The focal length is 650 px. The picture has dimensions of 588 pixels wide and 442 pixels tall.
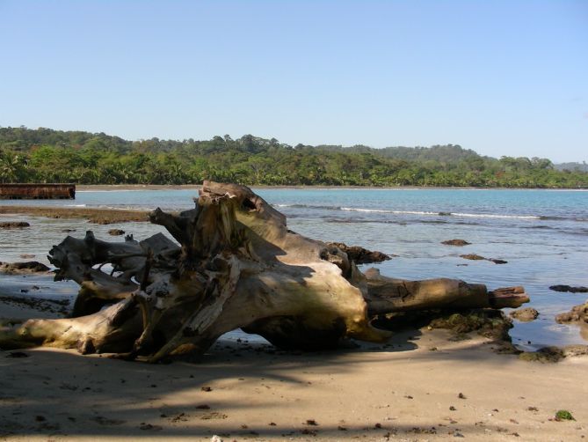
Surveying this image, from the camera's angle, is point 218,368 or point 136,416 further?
point 218,368

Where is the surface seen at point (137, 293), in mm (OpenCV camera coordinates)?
(-1417, 657, 5870)

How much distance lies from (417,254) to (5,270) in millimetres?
10434

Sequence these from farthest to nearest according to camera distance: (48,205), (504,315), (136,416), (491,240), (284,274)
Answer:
1. (48,205)
2. (491,240)
3. (504,315)
4. (284,274)
5. (136,416)

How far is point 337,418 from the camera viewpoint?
4766mm

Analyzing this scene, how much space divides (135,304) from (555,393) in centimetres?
392

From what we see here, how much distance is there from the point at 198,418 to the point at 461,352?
12.8 ft

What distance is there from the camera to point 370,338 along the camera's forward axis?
753 centimetres

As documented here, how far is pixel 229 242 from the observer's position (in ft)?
22.7

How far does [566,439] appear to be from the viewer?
4572 millimetres

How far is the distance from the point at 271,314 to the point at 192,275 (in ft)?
3.62

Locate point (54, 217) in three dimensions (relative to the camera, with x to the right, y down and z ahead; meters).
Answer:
(-11.23, -0.14, 30.45)

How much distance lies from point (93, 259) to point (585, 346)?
5.88 meters

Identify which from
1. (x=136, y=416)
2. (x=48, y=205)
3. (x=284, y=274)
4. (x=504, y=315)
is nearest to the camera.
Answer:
(x=136, y=416)

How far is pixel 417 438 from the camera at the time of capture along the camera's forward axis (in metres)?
4.41

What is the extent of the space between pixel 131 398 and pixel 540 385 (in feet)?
12.3

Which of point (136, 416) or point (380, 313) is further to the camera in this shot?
point (380, 313)

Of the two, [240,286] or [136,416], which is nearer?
[136,416]

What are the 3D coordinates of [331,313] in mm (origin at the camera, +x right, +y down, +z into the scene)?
(412, 1011, 7067)

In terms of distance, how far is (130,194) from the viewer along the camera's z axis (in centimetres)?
7755

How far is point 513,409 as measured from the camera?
5.27 m

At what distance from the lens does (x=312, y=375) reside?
20.0ft

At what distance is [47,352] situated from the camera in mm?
6049
